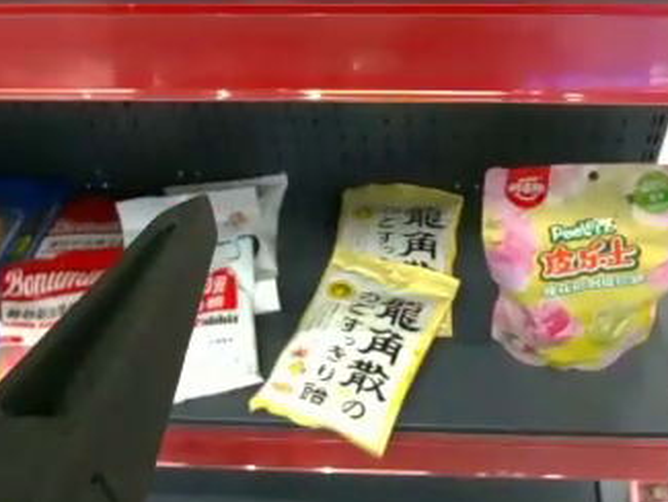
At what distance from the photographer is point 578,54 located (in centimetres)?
26.5

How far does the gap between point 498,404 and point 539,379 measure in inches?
1.96

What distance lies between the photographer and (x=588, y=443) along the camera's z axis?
58.4 cm

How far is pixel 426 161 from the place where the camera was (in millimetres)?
744

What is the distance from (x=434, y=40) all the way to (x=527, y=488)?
85.8 centimetres

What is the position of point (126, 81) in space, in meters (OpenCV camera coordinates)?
(-0.088, -0.072, 0.298)

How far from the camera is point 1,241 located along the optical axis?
0.763 metres

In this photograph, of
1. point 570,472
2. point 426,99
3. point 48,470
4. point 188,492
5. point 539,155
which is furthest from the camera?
point 188,492

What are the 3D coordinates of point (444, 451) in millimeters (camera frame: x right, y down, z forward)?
(99, 180, 601)

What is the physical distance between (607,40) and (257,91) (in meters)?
0.146

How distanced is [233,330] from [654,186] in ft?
1.303

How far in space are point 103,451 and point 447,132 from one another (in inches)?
26.09

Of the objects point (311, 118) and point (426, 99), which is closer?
point (426, 99)

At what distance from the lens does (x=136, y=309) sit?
0.098 meters

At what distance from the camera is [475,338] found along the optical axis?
0.662 metres

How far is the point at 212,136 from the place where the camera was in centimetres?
76.2

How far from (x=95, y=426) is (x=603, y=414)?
594 millimetres

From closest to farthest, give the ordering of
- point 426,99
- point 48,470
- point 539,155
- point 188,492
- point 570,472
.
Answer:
point 48,470 → point 426,99 → point 570,472 → point 539,155 → point 188,492

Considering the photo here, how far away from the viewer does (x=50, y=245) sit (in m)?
0.765

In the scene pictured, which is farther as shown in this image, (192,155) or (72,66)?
(192,155)

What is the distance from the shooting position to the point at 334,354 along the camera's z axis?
629 millimetres

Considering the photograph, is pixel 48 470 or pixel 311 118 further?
pixel 311 118

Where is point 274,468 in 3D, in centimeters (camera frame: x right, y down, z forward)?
(-5.4, 19.7, 62.7)
